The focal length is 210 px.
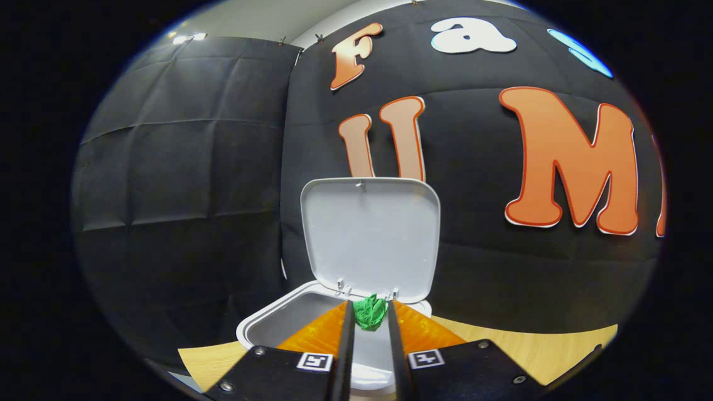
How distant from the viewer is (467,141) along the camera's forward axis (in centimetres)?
34.0

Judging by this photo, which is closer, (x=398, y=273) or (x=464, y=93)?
(x=398, y=273)

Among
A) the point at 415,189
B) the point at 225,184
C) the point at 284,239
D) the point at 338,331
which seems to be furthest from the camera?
the point at 284,239

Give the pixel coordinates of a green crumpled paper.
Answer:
[369,315]

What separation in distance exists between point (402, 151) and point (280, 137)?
0.529m

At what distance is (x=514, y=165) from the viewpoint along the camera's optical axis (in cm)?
27.9

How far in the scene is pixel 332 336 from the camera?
8.8 cm

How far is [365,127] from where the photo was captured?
49.8 cm

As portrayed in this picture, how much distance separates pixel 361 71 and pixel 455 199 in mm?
491

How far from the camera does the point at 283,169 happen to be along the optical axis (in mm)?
748

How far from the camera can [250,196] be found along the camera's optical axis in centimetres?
64.8

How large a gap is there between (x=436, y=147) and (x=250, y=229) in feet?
2.158

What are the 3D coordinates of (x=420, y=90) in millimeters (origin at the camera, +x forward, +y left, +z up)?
(386, -146, 298)

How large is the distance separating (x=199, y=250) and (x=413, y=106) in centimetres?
95.8

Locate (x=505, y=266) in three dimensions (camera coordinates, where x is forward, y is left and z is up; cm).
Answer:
(30.8, -30.9, -14.9)

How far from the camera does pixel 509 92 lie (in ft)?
0.807

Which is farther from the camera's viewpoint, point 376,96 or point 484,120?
point 376,96

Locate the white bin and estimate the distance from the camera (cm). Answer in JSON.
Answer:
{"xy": [262, 324], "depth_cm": 18.8}

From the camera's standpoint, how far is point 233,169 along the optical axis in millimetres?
585
